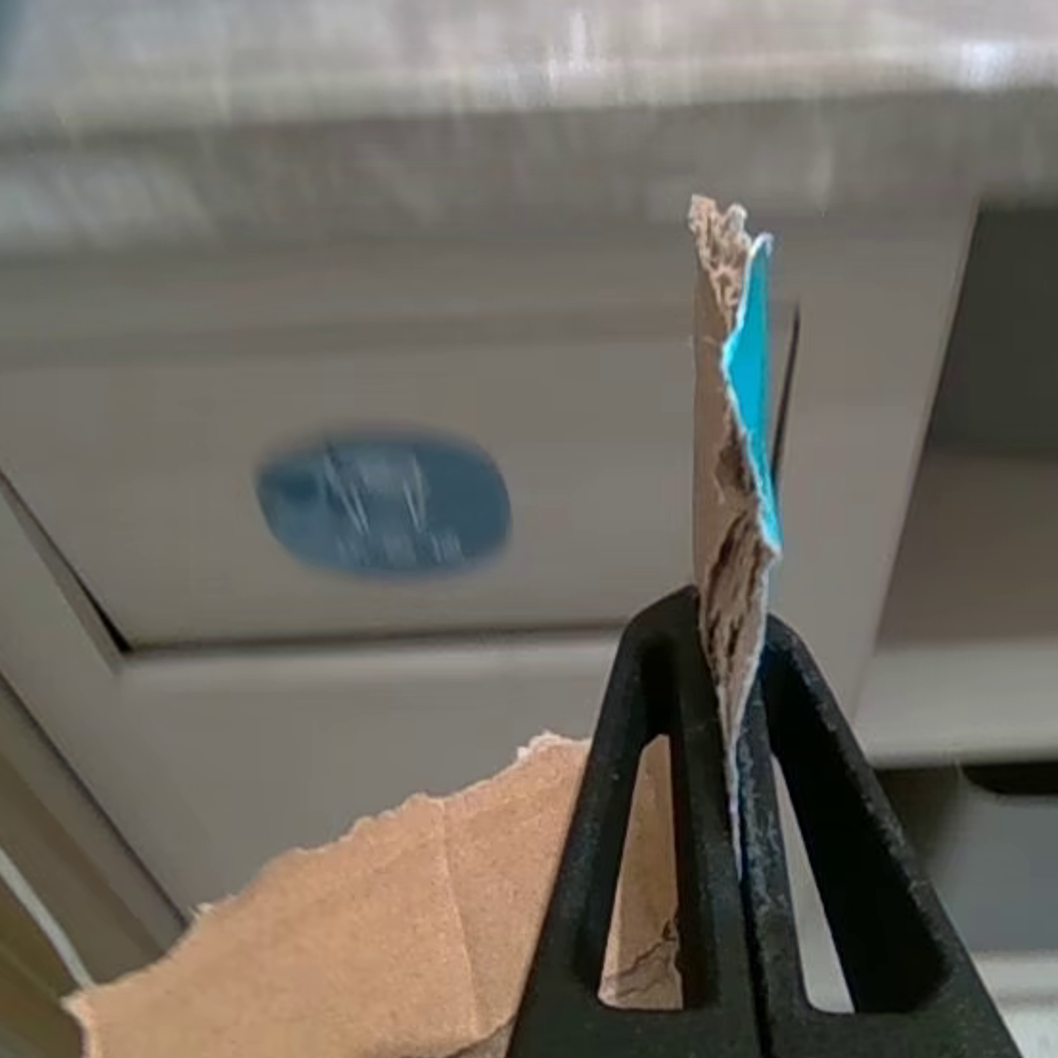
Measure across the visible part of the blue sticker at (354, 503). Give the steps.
Real span ~ 9.9 cm
Edge pixels: (259, 503), (508, 503)
Apparent span = 508 - 259 = 249 px
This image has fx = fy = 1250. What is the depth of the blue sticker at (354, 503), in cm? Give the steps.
Distance = focal length * real span / apparent span = 1250 * 9.9 / 249 = 49.7 cm
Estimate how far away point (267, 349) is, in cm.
42.2
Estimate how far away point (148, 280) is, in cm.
39.3
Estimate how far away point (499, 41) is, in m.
0.318
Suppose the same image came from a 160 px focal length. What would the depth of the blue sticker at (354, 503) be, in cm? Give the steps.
Distance = focal length * real span / apparent span = 160 * 9.9 / 249 = 6.4 cm
